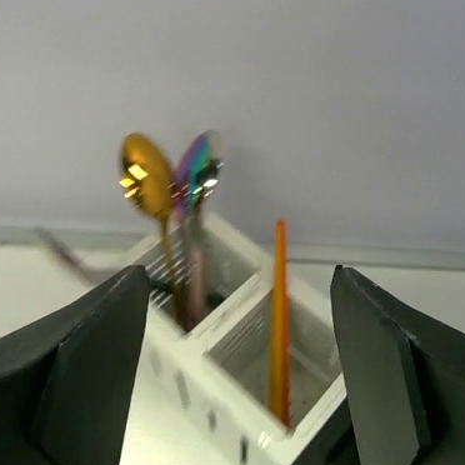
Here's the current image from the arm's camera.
Question: An arrow in the image starts at the orange utensil at (x=279, y=323) and ends at the gold spoon at (x=148, y=179). Ignoring vertical movement, which way does it point, right or left?
Answer: left

Question: Once the picture is rotated 180 degrees, which would have the larger top-origin y pixel value, the gold spoon at (x=148, y=179) or the orange utensil at (x=279, y=323)?
Answer: the gold spoon

Question: From the camera's view, the space between the orange utensil at (x=279, y=323) and the gold spoon at (x=148, y=179) lies on which side of the gold spoon at (x=148, y=179), left or right?
Answer: right

